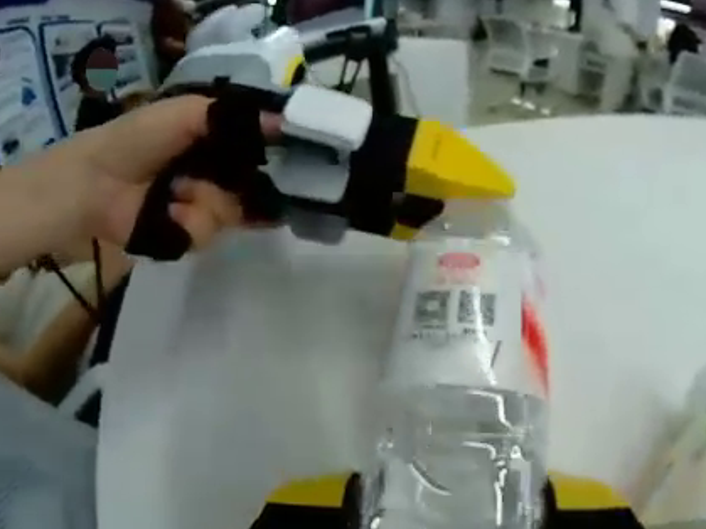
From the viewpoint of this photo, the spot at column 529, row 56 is 2166 mm away.
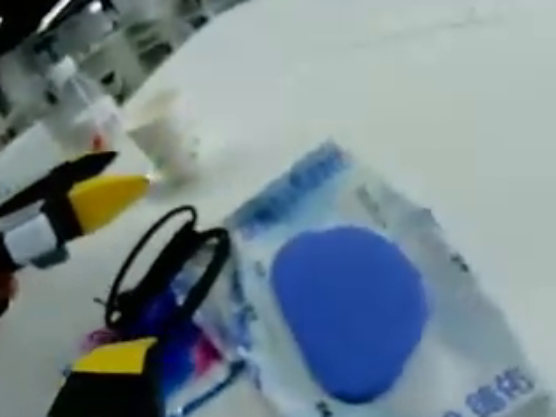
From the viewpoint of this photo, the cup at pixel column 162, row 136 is 340 mm away.
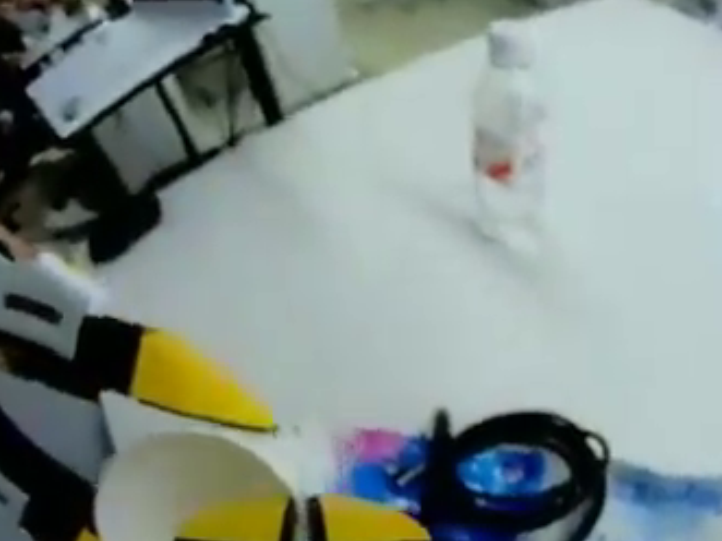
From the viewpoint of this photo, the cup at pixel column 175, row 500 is 115 mm away.
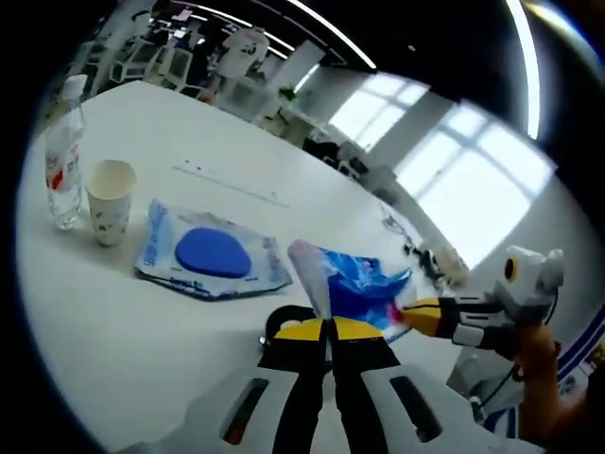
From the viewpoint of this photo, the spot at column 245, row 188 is 416 mm away.
